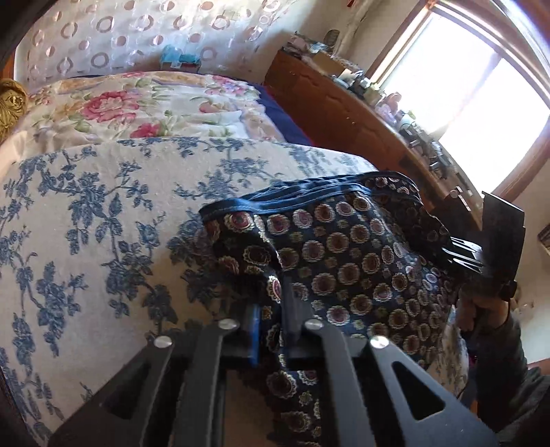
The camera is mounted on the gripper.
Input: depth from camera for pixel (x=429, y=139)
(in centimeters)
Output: It's about 101.2 centimeters away.
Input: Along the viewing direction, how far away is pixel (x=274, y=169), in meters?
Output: It's 0.205 meters away.
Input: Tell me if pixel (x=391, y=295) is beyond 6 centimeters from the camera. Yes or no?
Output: Yes.
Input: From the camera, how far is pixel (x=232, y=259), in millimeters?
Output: Estimated at 110 millimeters.
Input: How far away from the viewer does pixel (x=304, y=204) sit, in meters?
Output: 0.145 meters or so.
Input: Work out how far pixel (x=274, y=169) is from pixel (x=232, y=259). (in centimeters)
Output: I'd say 12.4 centimeters.
